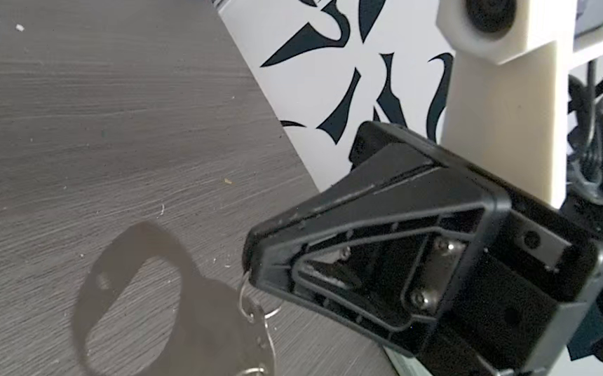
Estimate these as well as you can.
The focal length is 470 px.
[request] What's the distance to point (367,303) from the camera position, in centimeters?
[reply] Depth: 18.0 centimeters.
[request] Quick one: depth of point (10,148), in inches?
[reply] 13.6 inches, roughly.
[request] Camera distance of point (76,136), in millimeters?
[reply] I'd estimate 407 millimeters.
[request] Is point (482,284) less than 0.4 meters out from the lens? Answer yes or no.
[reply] Yes.
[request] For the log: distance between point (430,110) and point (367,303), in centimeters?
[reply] Somewhere around 58.6 centimeters.
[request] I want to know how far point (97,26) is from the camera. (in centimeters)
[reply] 50.7 centimeters.
